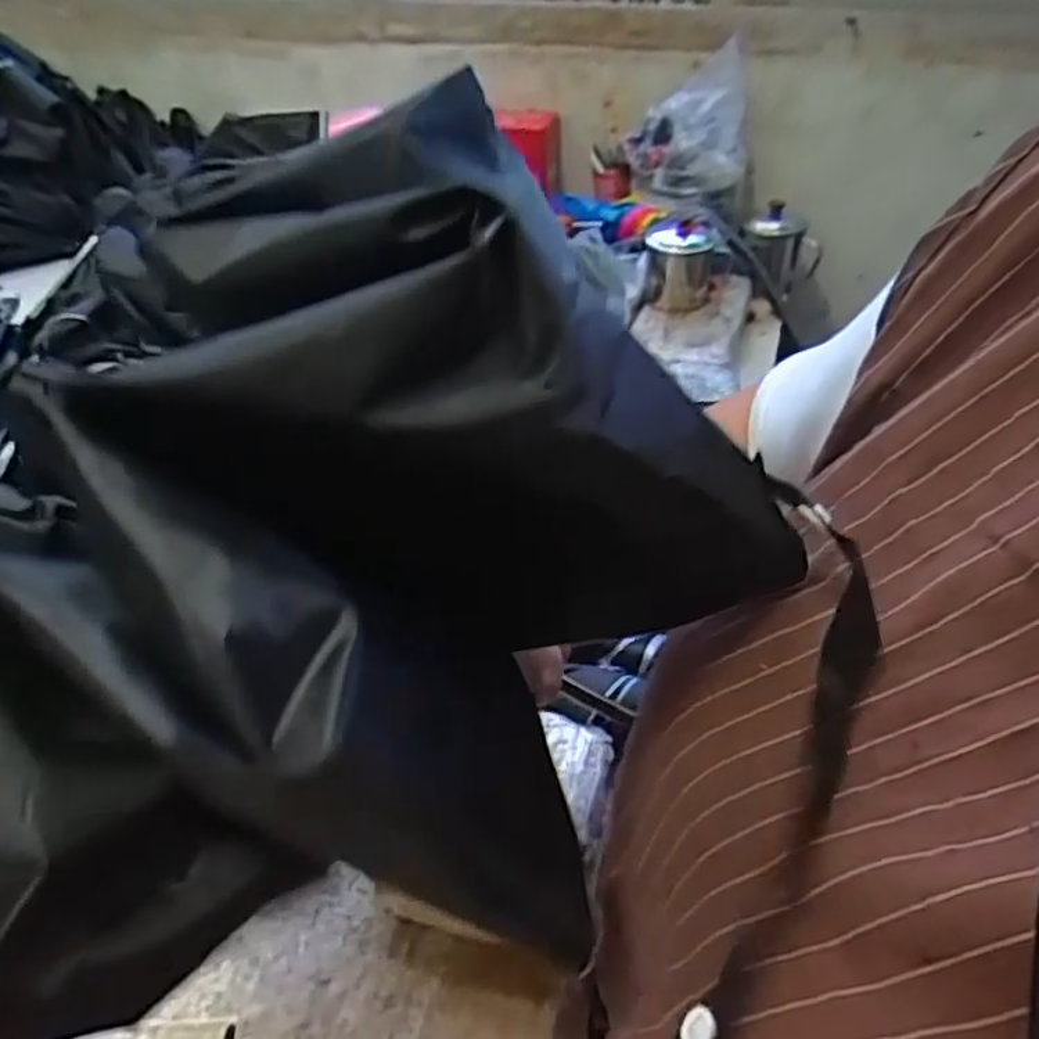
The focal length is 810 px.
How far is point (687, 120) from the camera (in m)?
1.037
